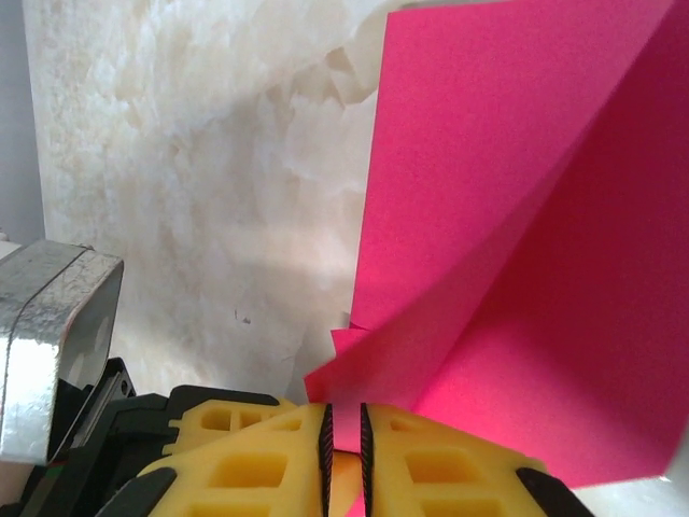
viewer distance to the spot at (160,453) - 12.9 cm
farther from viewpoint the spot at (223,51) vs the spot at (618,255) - the spot at (223,51)
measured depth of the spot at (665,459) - 9.0 cm
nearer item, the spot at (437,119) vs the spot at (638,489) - the spot at (638,489)
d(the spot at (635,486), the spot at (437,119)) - 10.3 cm
